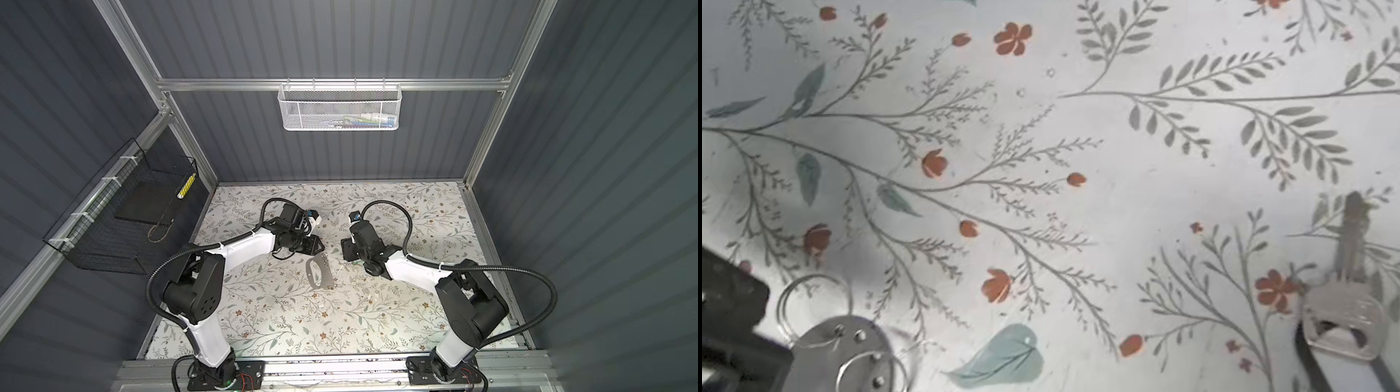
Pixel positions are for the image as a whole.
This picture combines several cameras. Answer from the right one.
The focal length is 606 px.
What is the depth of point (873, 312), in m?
0.224
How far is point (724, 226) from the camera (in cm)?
24.8
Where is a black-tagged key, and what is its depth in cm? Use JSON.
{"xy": [1357, 385], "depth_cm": 18.5}
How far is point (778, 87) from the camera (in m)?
0.269
